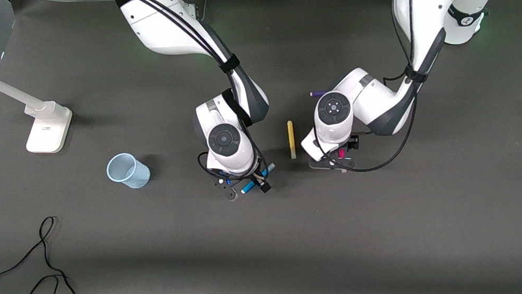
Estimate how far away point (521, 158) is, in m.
1.069
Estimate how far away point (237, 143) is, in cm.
72.0
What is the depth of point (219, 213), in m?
1.052
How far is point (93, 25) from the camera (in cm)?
133.3
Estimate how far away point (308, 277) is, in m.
0.978
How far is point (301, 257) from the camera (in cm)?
99.8
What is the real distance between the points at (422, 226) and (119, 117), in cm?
105.7
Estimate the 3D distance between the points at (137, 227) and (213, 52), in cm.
62.7
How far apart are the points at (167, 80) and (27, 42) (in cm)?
60.6
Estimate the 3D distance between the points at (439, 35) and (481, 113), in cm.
57.9
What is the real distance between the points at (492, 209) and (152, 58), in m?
1.255
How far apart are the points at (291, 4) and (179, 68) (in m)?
0.481
